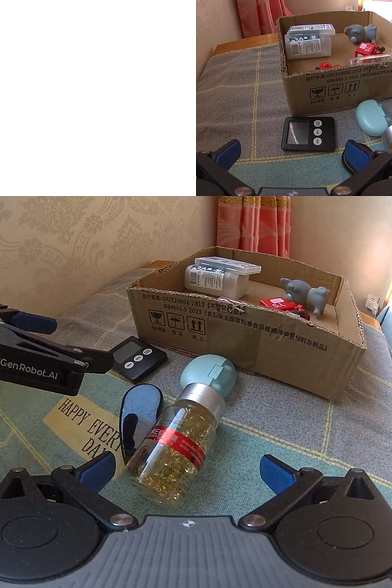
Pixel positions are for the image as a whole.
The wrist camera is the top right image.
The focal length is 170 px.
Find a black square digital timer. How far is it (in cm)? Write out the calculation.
Pixel: (308, 134)
Endpoints: (282, 134), (335, 134)
Span in pixels = 335 − 282 = 53 px
True span ≈ 6.9 cm
Depth = focal length × true span ÷ span in pixels = 170 × 6.9 ÷ 53 = 22.1 cm
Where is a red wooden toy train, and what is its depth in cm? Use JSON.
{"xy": [366, 50], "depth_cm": 27.8}
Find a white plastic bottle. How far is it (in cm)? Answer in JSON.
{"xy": [307, 47], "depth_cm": 29.4}
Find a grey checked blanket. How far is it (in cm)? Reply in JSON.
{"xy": [231, 94], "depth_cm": 29.0}
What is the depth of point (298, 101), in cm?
22.4
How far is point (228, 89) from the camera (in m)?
0.30
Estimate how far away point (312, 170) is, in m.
0.19
